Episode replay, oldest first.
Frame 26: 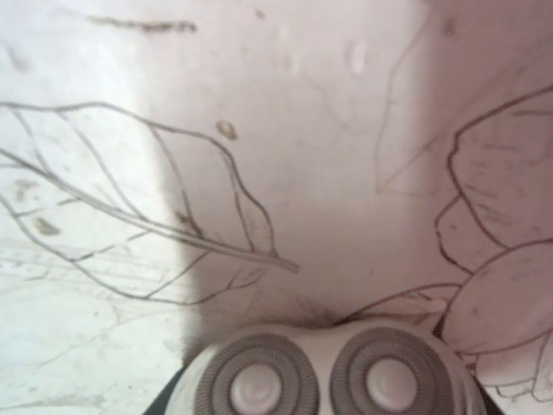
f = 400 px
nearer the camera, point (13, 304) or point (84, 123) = point (84, 123)
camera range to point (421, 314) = 8.5 centimetres
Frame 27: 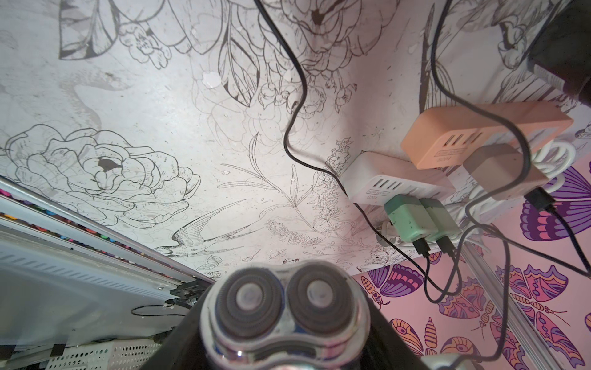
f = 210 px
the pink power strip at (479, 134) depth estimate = 19.3 centimetres
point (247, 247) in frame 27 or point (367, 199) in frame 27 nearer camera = point (367, 199) in frame 27
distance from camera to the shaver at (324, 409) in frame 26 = 6.7 centimetres
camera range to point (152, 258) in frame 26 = 7.9 centimetres
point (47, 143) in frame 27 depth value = 14.8 centimetres
